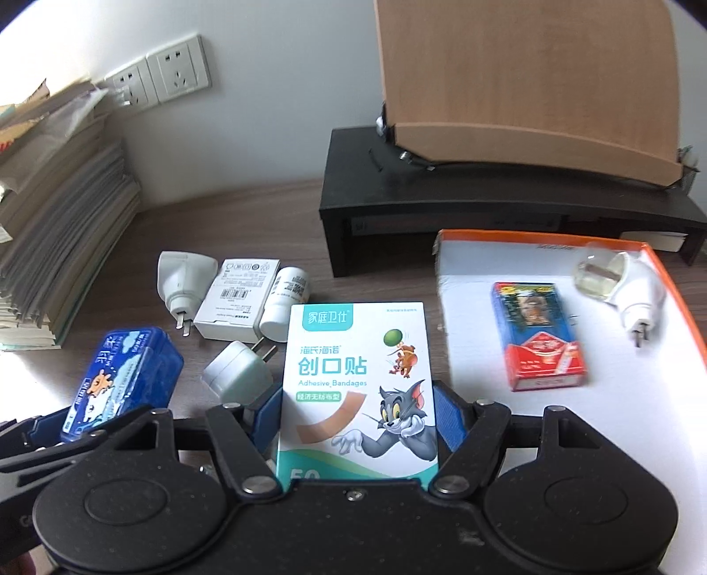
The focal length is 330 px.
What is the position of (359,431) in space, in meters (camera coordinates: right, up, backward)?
(0.002, -0.047, -0.120)

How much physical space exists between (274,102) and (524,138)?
0.305m

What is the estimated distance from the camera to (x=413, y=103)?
0.247 meters

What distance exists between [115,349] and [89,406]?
0.040 metres

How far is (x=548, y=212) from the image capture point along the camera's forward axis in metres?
0.240

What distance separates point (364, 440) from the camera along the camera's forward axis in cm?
11.8

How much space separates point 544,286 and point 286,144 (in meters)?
0.362

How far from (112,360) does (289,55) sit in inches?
14.98

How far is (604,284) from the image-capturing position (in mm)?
232

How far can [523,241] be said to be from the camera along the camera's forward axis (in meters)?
0.250

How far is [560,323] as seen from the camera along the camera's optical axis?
0.216 metres

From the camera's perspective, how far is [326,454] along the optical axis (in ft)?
0.380

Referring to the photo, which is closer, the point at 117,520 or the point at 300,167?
the point at 117,520

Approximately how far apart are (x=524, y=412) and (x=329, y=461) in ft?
0.497

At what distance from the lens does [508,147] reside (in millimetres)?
251

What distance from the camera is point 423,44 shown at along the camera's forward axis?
213 millimetres

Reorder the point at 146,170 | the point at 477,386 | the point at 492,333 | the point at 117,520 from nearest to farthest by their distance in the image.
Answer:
1. the point at 117,520
2. the point at 477,386
3. the point at 492,333
4. the point at 146,170

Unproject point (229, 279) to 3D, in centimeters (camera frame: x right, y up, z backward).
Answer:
(-11.1, 2.6, -27.6)

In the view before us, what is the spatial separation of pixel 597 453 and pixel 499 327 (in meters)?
0.191

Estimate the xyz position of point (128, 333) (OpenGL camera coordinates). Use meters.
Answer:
(-0.141, -0.015, -0.169)

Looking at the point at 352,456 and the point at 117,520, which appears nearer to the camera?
the point at 117,520

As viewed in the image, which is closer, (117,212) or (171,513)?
(171,513)

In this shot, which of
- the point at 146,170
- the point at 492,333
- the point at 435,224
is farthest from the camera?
the point at 146,170
